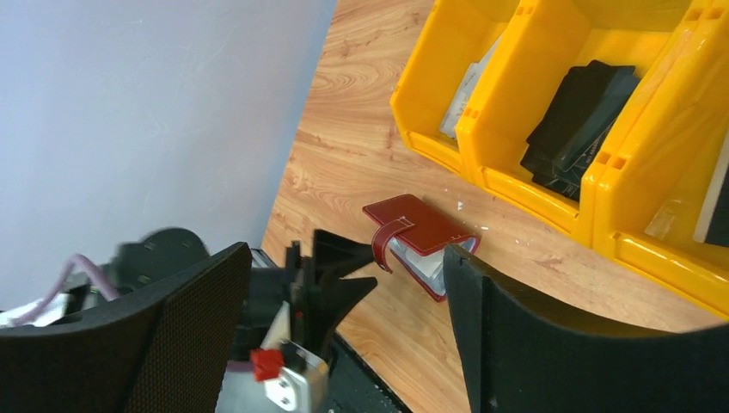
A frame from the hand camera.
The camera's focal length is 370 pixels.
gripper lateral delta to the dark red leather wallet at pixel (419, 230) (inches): right: 2.4
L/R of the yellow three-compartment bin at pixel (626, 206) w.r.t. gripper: right
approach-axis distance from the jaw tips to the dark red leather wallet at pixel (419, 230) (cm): 13.3
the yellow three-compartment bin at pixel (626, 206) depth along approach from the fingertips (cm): 6.5
